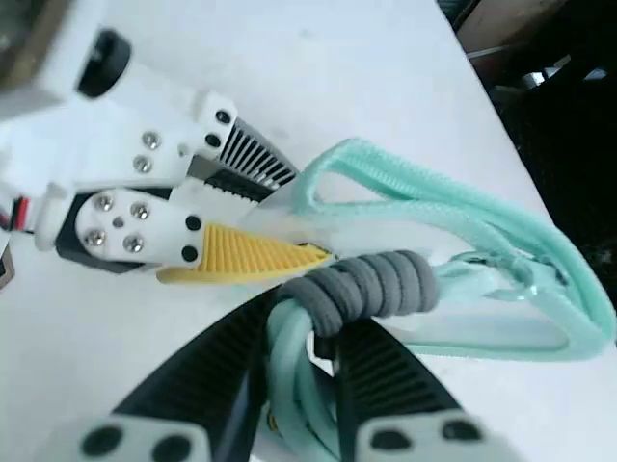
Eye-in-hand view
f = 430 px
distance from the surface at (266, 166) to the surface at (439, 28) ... 15.8 in
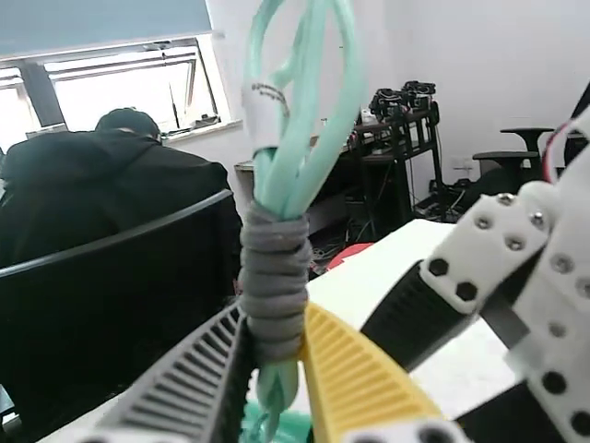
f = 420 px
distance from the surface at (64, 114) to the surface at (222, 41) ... 33.4 in
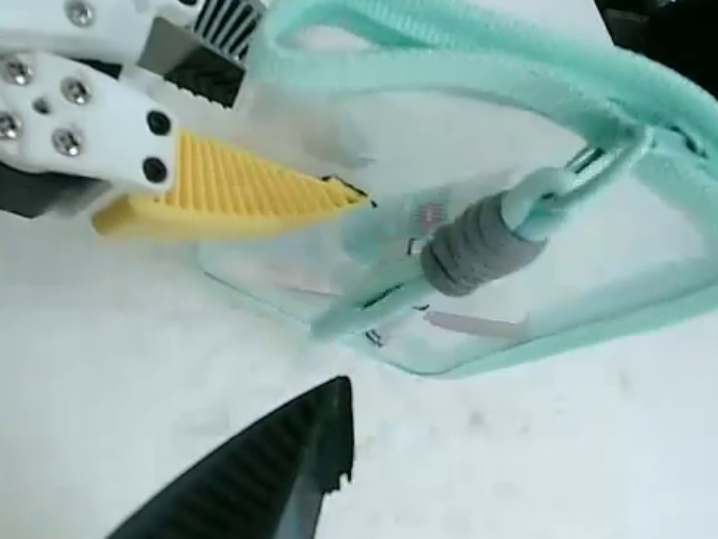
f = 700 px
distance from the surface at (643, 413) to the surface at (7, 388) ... 13.3 in
